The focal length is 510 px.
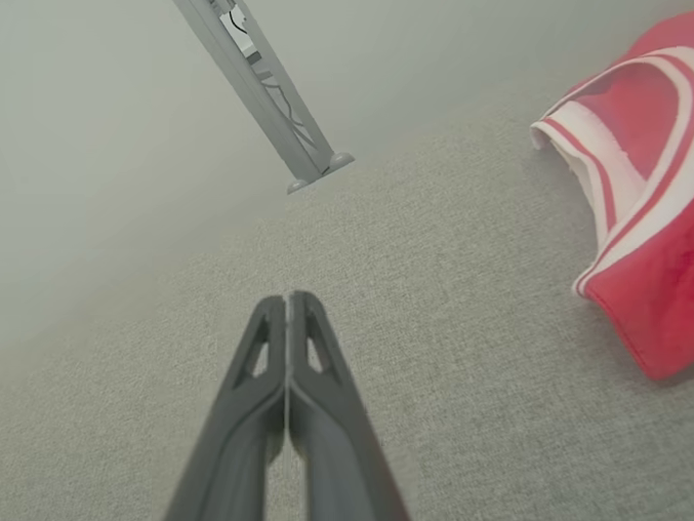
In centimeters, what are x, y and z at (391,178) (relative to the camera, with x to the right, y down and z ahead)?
(3.1, -5.9, 37.4)

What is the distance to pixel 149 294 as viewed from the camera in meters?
0.430

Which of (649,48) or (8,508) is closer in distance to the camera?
(649,48)

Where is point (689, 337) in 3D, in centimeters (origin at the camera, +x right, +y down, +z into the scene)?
(10.9, 2.5, 17.3)

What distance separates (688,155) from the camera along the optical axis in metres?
0.193

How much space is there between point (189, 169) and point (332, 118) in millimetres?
230

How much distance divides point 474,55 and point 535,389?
600mm

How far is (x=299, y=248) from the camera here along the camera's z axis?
1.154 feet

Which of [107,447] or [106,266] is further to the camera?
[106,266]

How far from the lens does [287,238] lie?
37.5cm

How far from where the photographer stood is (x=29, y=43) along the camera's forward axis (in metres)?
0.616

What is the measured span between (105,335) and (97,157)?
41.2 centimetres

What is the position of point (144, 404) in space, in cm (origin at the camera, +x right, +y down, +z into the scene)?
(-12.9, 9.1, 30.4)

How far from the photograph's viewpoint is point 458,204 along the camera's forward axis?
306mm

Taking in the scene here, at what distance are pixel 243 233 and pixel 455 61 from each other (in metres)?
0.436

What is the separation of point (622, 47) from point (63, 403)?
0.462 m

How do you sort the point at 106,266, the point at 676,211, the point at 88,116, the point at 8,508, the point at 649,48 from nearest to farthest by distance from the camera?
1. the point at 676,211
2. the point at 649,48
3. the point at 8,508
4. the point at 88,116
5. the point at 106,266

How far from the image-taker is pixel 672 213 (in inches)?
7.30

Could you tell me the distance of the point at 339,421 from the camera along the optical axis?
74mm

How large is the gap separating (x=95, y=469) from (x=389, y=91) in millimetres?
603

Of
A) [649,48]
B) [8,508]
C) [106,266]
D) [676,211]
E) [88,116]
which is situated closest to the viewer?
[676,211]

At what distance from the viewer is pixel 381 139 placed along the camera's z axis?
2.475ft

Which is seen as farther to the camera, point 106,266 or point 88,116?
point 106,266
